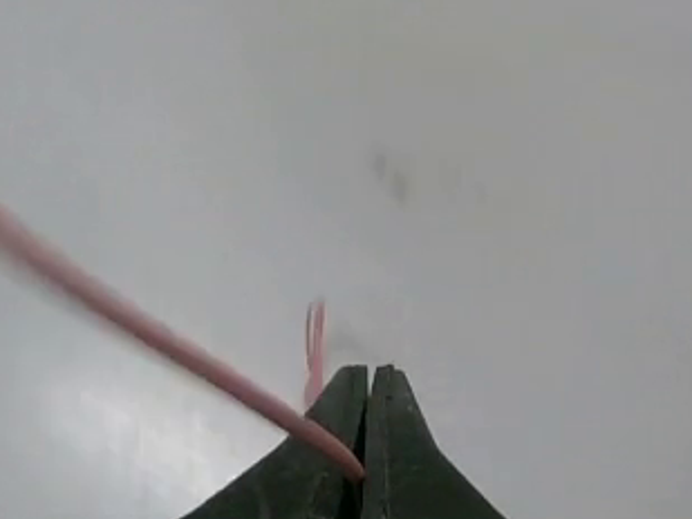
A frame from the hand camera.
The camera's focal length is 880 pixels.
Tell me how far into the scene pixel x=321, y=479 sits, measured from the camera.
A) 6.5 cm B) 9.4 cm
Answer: B) 9.4 cm
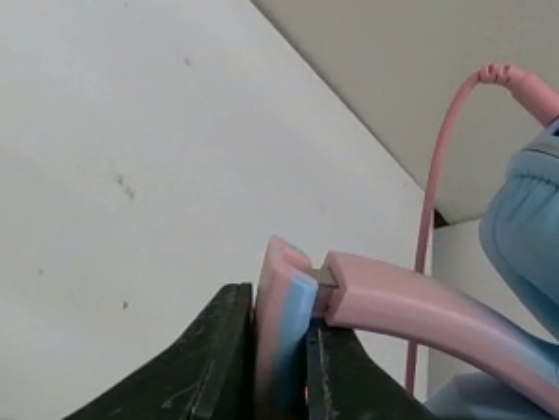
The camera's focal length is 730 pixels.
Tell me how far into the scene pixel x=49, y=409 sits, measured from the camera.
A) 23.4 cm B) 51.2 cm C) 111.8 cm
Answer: B) 51.2 cm
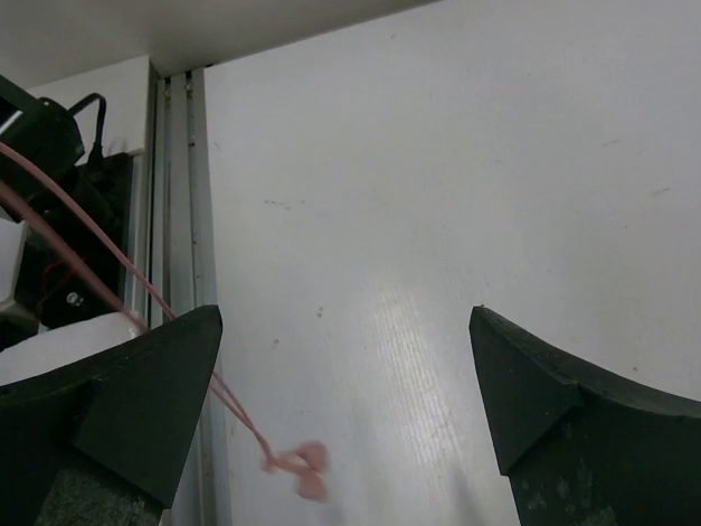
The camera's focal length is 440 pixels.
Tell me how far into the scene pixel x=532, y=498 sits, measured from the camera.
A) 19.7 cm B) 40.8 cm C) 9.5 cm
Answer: C) 9.5 cm
